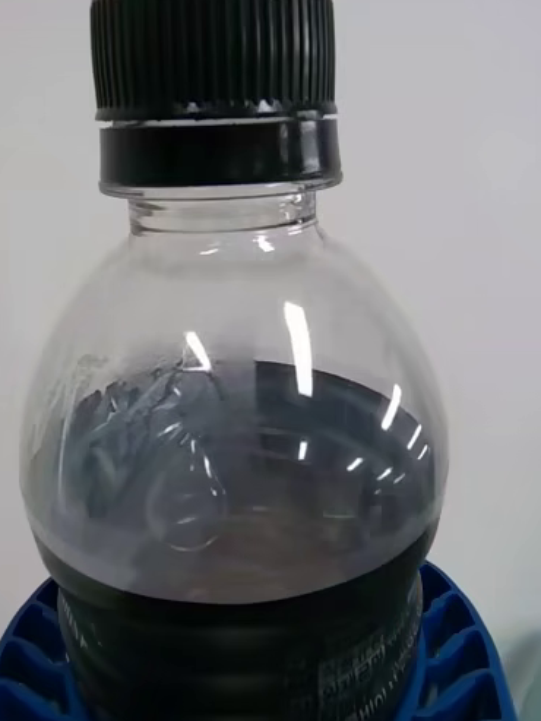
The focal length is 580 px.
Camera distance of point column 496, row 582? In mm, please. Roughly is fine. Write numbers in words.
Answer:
Five hundred twelve millimetres
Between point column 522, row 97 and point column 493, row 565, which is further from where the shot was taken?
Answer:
Point column 493, row 565
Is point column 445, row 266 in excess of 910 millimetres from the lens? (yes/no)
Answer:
No
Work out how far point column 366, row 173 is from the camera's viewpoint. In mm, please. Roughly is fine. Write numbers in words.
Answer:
Three hundred thirty-seven millimetres
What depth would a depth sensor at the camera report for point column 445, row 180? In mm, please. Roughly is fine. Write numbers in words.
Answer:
Three hundred sixty-three millimetres
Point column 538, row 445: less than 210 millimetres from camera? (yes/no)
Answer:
No
